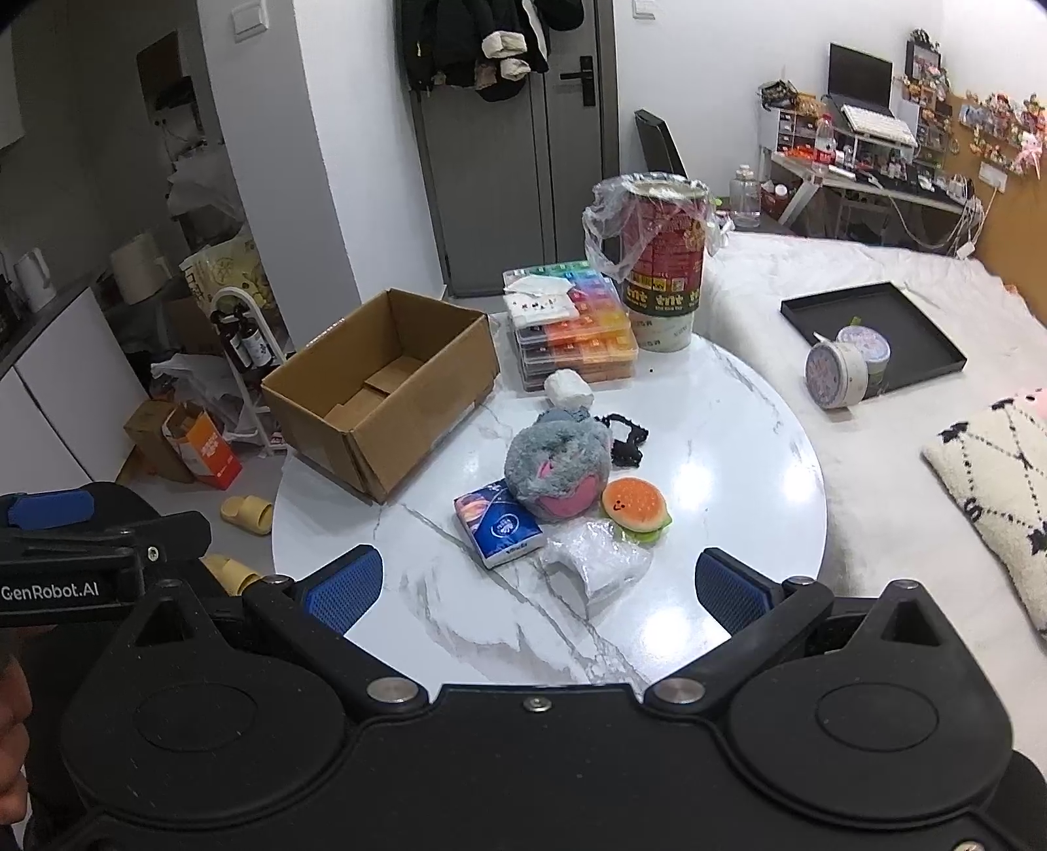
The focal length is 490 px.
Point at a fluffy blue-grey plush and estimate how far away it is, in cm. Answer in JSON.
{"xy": [576, 450], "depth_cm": 39.5}
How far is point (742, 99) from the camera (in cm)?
149.8
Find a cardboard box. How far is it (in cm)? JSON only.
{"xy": [365, 423], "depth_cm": 39.0}
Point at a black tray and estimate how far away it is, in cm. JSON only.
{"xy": [921, 353], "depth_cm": 92.1}
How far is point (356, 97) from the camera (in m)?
1.041
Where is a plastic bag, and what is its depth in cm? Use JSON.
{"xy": [608, 562], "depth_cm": 35.1}
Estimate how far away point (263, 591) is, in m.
0.080
